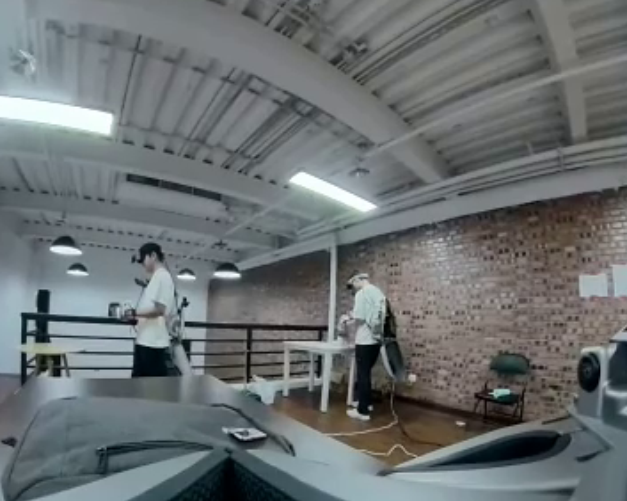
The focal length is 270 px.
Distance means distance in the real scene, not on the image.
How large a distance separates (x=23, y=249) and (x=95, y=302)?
1.99 m

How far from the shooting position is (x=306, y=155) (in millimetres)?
3374

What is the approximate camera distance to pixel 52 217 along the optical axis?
3.73 metres

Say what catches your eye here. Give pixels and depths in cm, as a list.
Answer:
- bag (125,437): 22.6 cm

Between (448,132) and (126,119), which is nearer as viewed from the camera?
(126,119)

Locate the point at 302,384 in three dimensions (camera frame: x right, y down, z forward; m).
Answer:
(-0.080, 2.021, 3.801)

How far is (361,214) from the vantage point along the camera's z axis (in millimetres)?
4410

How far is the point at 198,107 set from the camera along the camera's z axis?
2.36 meters

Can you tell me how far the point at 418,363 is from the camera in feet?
11.51

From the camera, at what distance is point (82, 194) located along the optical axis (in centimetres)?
338.9

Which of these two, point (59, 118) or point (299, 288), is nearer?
point (59, 118)

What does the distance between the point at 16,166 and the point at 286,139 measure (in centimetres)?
358.2

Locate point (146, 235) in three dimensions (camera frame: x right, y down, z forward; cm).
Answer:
(-372.0, -48.9, 537.4)

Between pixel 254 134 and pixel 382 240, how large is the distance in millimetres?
2497

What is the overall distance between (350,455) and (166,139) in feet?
10.79

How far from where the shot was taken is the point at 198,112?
7.973 ft

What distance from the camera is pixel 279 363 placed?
426.6cm

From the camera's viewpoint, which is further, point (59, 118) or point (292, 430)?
point (59, 118)
